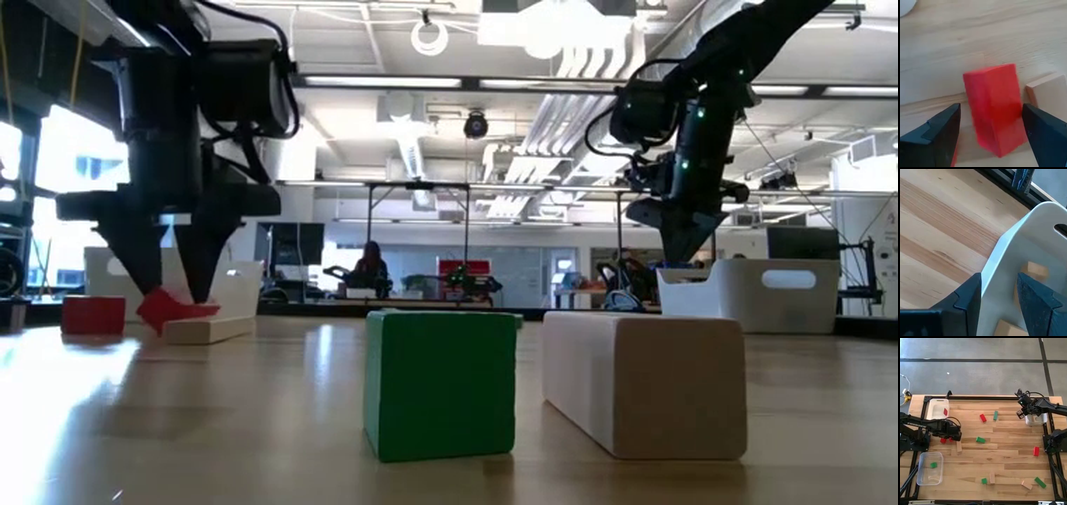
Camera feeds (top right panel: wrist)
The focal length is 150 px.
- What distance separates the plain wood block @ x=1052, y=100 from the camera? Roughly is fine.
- ~12 centimetres
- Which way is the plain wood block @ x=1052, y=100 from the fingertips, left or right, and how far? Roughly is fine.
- Right 5 centimetres
